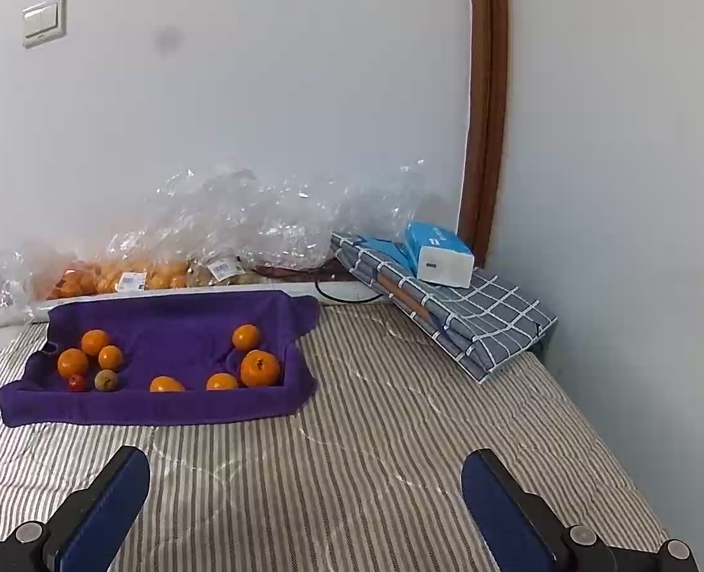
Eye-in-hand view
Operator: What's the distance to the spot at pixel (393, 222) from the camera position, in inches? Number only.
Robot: 28.2
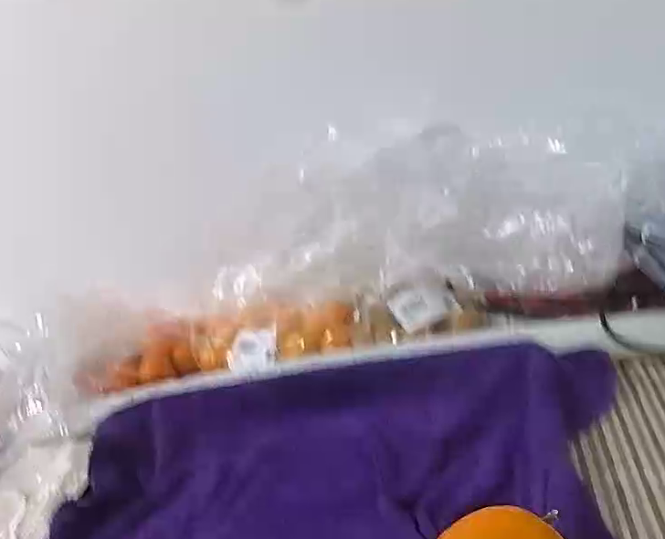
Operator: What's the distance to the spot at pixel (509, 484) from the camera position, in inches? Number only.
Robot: 10.8
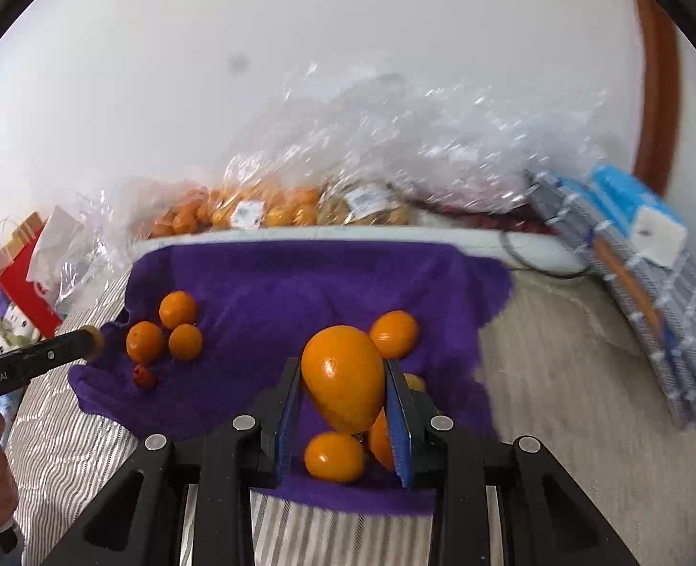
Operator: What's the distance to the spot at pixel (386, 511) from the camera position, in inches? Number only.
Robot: 4.7
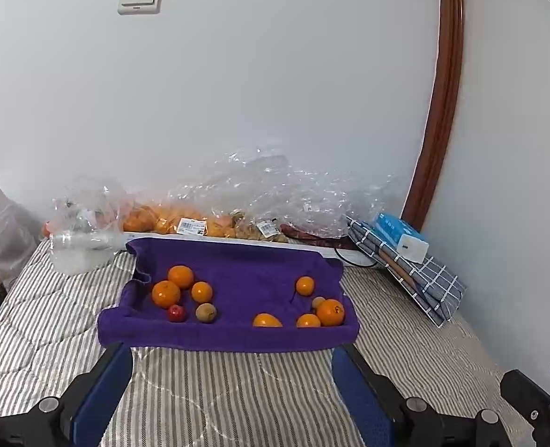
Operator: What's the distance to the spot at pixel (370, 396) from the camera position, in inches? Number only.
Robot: 3.0
